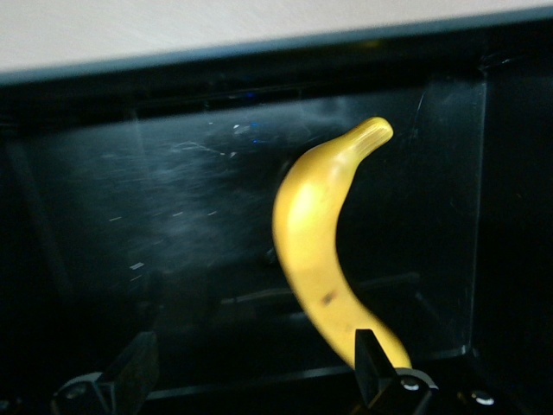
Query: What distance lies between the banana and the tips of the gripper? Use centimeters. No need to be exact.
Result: 9 cm.
